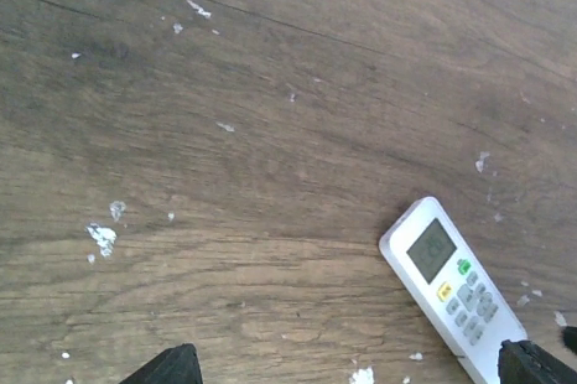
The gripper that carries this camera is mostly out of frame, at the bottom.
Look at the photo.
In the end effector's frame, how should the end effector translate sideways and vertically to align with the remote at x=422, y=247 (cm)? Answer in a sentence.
It's 4.7 cm right and 8.8 cm down.
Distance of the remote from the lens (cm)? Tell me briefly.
About 30.8 cm from the camera.
